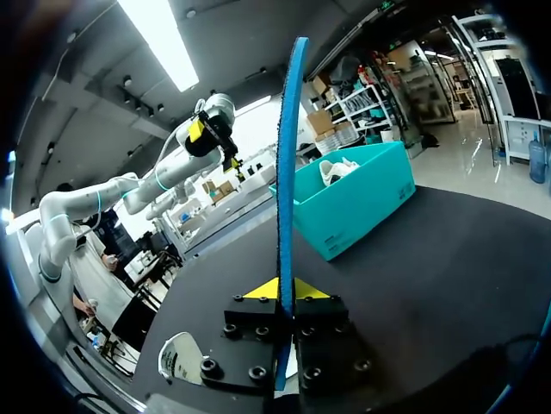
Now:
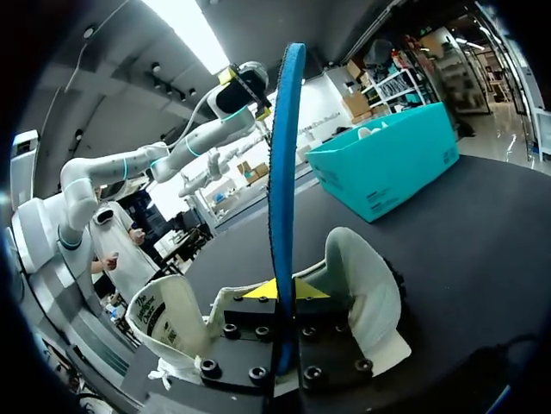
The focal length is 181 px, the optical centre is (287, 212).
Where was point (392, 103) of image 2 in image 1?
[356, 118]
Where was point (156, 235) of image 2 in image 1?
[125, 258]
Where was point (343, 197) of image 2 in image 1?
[305, 234]
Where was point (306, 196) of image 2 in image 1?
[271, 226]
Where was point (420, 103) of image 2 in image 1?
[384, 117]
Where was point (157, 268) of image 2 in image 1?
[132, 294]
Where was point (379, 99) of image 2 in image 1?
[343, 115]
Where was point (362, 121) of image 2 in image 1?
[325, 139]
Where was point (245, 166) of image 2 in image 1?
[210, 185]
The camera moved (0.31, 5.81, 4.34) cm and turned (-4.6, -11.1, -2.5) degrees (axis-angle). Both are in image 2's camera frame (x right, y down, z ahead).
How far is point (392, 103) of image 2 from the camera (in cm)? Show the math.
Match in image 1: (356, 118)
Lens distortion: too large to triangulate
Depth ≈ 274.6 cm
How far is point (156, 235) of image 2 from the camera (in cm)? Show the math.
Match in image 1: (125, 258)
Lens distortion: too large to triangulate
Depth ≈ 219.5 cm
